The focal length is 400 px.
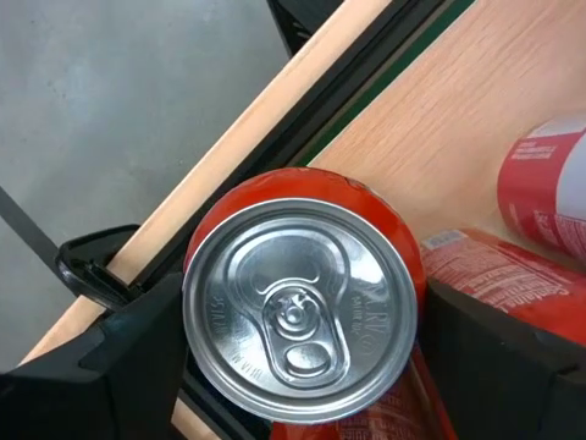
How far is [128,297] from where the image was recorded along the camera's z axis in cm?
24.5

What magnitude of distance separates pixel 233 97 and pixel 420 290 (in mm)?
1054

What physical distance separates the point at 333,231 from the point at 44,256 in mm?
1380

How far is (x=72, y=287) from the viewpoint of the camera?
0.235m

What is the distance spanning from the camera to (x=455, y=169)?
201 millimetres

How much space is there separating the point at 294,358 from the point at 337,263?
0.024m

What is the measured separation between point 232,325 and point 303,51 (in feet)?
0.651

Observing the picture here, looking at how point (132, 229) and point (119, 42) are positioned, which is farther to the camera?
point (119, 42)

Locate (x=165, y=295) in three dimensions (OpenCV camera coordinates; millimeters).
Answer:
(-29, 17, 88)

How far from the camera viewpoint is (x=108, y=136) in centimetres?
112.3

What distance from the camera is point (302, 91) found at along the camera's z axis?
0.774ft

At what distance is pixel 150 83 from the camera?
108.9 centimetres

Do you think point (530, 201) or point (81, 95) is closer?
point (530, 201)

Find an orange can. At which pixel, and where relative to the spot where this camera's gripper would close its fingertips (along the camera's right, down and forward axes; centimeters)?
(299,304), offset (-0.1, -0.1, -2.2)

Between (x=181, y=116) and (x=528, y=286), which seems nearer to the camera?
(x=528, y=286)

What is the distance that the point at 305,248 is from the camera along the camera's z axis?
0.284ft

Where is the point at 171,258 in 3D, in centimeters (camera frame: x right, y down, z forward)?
(-7.8, 2.5, 24.9)

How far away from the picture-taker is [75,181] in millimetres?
1155

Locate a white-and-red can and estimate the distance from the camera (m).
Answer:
[580, 183], 0.132 m

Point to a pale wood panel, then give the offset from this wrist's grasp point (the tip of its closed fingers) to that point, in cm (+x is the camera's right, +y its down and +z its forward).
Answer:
(459, 135), offset (7.8, -6.1, 8.8)
